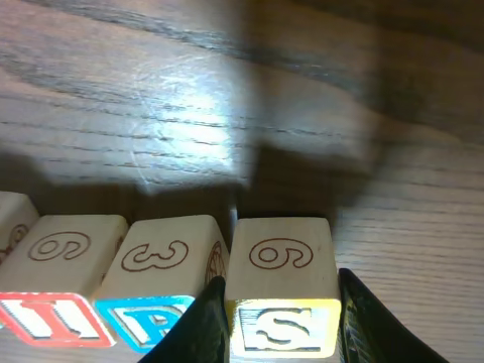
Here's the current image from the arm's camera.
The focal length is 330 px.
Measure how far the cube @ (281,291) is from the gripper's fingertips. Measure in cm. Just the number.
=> 1.3
